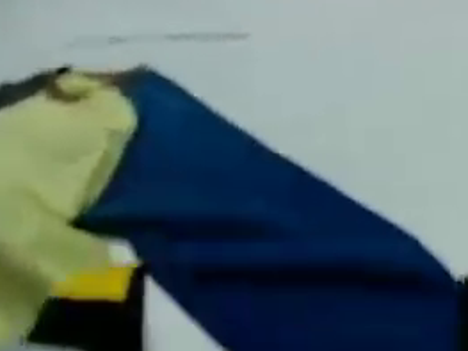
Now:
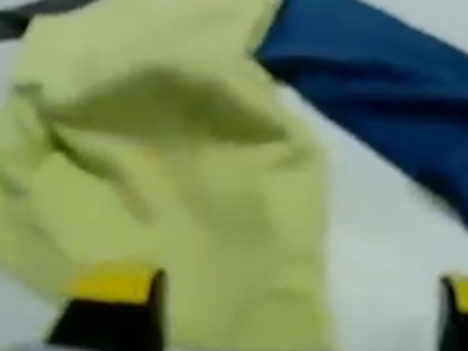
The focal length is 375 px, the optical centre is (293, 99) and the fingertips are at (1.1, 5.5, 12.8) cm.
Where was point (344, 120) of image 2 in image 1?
[169, 292]
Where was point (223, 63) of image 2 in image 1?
[50, 231]
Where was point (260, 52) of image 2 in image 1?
[95, 208]
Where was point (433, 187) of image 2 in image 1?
out of view
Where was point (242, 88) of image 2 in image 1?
[57, 267]
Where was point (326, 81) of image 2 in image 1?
[157, 242]
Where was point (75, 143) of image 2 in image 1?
out of view
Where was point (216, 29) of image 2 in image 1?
[59, 177]
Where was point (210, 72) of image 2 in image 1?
[35, 244]
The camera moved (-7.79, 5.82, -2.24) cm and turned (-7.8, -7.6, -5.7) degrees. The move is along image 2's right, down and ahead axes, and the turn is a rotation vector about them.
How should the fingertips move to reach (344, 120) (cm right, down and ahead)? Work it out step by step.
In image 1: (169, 292)
Lens distortion: too large to triangulate
Depth by eye ≈ 21.1 cm
Right of the camera = (x - centre x) * depth / focal length = (344 - 293) * 21.1 / 375 = 2.9 cm
Down from the camera = (y - centre y) * depth / focal length = (120 - 99) * 21.1 / 375 = 1.2 cm
From the fingertips = (right, down, depth) - fingertips = (2.9, 1.2, 21.1) - (1.1, 5.5, 12.8) = (1.8, -4.3, 8.3) cm
If I closed now, would that point be between the fingertips? no
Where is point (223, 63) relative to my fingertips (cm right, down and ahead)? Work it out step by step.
In image 1: (50, 231)
Lens distortion: too large to triangulate
Depth by eye ≈ 20.0 cm
Right of the camera = (x - centre x) * depth / focal length = (223 - 293) * 20.0 / 375 = -3.7 cm
Down from the camera = (y - centre y) * depth / focal length = (63 - 99) * 20.0 / 375 = -1.9 cm
From the fingertips = (right, down, depth) - fingertips = (-3.7, -1.9, 20.0) - (1.1, 5.5, 12.8) = (-4.8, -7.4, 7.2) cm
If I closed now, would that point be between the fingertips? no
